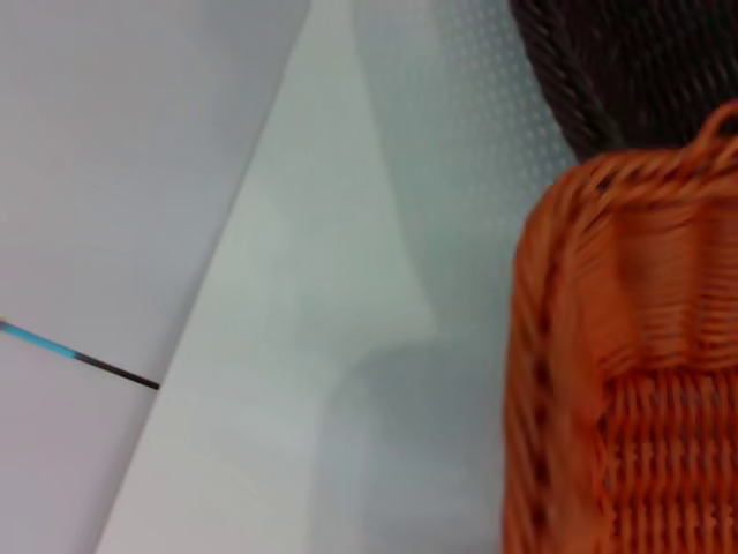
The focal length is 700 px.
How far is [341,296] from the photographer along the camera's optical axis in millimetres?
363

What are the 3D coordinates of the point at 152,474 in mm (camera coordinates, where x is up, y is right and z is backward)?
(-101, -108, -367)

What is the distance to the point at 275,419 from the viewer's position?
1.150 feet

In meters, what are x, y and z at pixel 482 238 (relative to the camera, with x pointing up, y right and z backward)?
(0.021, 0.060, -0.346)

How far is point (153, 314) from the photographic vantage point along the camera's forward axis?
0.386 meters

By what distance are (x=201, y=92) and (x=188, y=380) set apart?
0.160m

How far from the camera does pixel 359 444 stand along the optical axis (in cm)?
32.9

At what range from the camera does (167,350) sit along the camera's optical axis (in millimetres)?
393

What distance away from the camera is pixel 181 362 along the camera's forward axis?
0.385 metres

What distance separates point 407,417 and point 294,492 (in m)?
0.064

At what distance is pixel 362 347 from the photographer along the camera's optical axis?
348mm

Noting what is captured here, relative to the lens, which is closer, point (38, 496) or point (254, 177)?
point (38, 496)

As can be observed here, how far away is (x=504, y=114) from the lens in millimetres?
368

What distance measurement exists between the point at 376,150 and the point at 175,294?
5.49 inches

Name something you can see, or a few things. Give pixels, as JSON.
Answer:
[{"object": "brown basket", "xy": [623, 59]}, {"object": "orange basket", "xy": [634, 369]}]

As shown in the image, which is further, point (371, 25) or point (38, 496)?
point (371, 25)

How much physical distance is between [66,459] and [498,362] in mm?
220
